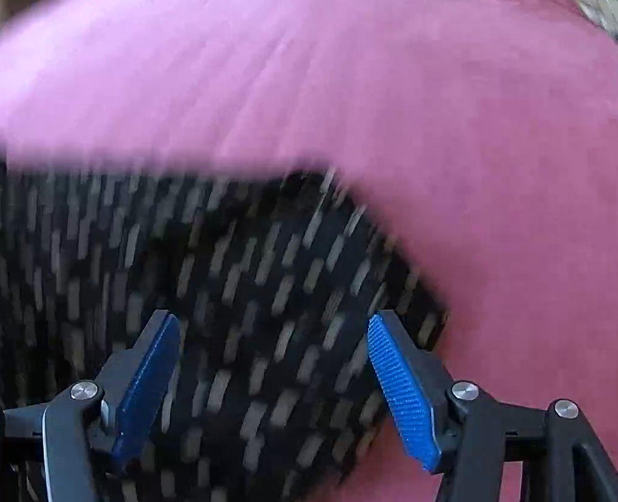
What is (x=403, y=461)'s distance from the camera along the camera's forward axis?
0.486 feet

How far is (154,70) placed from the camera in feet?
1.071

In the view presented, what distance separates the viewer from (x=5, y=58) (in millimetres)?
428

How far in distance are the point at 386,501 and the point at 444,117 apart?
26.6cm

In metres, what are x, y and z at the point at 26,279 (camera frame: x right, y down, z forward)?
(-0.149, 0.018, 0.159)

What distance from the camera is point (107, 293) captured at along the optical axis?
0.163 m

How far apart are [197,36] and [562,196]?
410 mm

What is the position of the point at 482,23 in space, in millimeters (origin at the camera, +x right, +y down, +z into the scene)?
(257, -313, 419)

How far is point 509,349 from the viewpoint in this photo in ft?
0.549

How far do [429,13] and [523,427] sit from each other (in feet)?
1.744

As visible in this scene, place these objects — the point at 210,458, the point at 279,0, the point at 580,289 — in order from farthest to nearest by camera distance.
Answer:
the point at 279,0 > the point at 580,289 > the point at 210,458

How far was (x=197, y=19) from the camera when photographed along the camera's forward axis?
41.5 cm

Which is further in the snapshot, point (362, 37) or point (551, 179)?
point (362, 37)

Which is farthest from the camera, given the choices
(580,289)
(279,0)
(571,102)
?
(279,0)

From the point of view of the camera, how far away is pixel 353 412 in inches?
5.63

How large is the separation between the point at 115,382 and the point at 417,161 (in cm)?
22.5

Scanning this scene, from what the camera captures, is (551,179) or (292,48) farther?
(292,48)

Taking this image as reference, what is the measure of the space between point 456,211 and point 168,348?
184mm

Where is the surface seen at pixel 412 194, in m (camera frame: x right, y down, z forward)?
(0.064, -0.034, 0.225)

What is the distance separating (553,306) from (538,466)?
151 millimetres

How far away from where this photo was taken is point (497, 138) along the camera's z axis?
0.259 meters

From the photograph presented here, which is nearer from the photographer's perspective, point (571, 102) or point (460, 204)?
point (460, 204)

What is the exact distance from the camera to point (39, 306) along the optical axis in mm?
155
